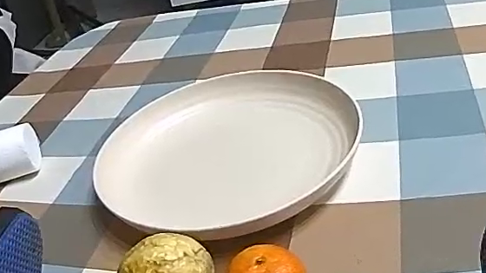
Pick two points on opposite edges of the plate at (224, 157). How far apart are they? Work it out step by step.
Physical size ≈ 19.6 cm
Edge pixels: (93, 185), (361, 127)
Size in the image = √((361 - 93)² + (185 - 127)²) = 274 px
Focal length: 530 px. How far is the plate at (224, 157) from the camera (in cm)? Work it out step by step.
Distance = focal length · physical size / size in the image = 530 · 19.6 / 274 = 37.9 cm
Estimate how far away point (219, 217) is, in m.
0.337
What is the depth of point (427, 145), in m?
0.364
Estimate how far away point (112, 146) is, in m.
0.406
